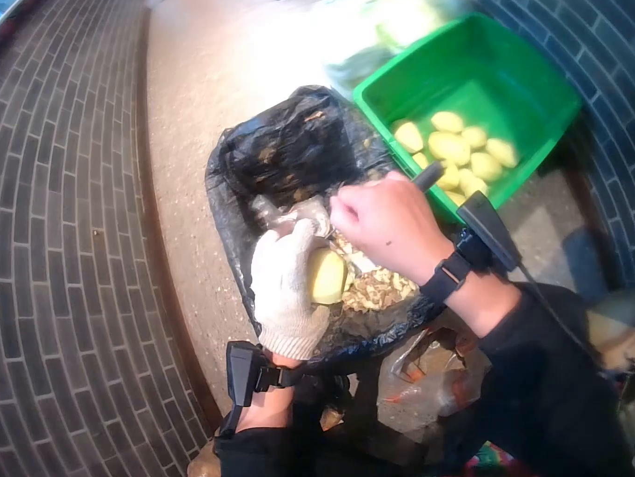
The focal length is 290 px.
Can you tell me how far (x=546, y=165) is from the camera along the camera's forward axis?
2.125ft

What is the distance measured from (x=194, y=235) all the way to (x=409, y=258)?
922 mm

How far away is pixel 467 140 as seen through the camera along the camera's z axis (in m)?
0.675

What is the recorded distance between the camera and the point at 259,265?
1.001ft

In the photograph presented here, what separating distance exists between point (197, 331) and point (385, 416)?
0.722 m

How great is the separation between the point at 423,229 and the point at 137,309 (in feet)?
2.953

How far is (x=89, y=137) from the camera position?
78.6 cm

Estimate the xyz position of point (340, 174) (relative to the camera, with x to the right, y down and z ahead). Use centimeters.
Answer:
(6.2, -17.4, 76.0)

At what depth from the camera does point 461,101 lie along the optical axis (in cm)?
68.3

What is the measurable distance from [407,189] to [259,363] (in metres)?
0.227

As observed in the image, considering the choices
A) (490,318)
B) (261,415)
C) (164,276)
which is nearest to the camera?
(490,318)

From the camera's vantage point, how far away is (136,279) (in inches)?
31.95

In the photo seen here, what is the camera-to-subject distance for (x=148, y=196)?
103.6 centimetres

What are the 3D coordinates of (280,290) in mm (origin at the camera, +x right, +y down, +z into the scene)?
(-37, 51, 280)

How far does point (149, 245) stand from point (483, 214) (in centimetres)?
109.1

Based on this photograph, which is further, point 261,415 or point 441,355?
point 441,355

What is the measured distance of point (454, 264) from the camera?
0.215 meters

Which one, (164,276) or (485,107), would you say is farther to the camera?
(164,276)

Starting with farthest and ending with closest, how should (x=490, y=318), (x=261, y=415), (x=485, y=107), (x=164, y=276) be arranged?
(x=164, y=276), (x=485, y=107), (x=261, y=415), (x=490, y=318)

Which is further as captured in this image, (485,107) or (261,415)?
(485,107)

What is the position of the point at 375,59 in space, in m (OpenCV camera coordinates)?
(0.158, -0.482, 0.653)

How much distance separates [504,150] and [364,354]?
65.1 cm

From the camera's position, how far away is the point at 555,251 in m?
0.647
